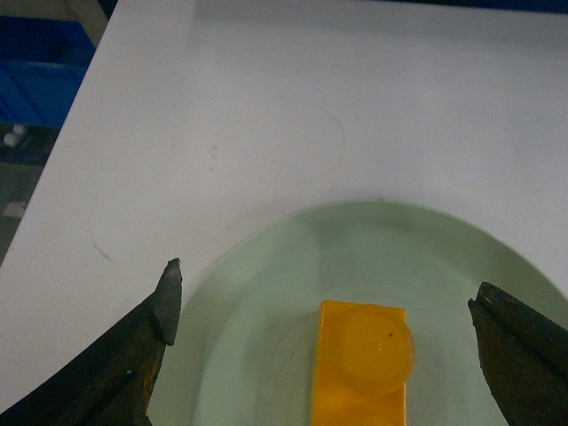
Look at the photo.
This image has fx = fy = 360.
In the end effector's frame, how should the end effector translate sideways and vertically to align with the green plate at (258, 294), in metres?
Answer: You'd move 0.023 m left and 0.041 m down.
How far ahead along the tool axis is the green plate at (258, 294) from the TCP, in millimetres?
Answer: Around 49 mm forward.
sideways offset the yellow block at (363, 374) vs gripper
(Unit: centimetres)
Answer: Probably 1.2 cm right.
